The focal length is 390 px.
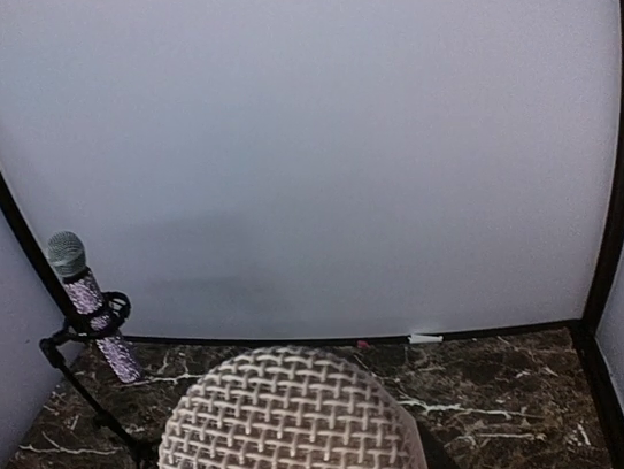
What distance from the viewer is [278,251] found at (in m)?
0.68

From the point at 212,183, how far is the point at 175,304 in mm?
314

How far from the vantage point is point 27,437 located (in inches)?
24.61

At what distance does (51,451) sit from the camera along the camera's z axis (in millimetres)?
592

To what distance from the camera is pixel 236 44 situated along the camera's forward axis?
0.50 metres

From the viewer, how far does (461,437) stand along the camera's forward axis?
1.664 feet

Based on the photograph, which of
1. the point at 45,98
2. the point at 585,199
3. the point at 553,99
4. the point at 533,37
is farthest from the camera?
the point at 45,98

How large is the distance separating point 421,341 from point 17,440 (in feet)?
3.05

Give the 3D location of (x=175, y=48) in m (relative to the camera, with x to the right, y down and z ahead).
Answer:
(-0.199, -0.274, 0.512)

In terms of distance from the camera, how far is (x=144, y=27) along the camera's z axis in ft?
1.63

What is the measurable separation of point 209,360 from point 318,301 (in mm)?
263

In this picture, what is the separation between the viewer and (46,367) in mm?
787

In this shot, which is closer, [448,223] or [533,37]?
[533,37]

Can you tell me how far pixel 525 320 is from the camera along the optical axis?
666mm

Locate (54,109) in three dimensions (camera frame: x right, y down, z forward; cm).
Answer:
(-47.1, -23.2, 59.2)

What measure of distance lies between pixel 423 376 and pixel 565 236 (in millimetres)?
339

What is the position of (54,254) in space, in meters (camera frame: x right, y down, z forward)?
(-0.302, 0.022, 0.394)

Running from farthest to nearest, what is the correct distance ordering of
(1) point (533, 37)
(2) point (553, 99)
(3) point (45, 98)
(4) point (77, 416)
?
(4) point (77, 416) > (3) point (45, 98) > (2) point (553, 99) > (1) point (533, 37)

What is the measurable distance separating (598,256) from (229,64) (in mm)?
685

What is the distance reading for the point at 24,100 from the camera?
0.59 metres

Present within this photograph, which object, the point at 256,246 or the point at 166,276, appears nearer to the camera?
the point at 256,246

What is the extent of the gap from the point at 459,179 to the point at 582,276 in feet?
1.04

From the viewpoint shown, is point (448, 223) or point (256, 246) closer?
point (448, 223)
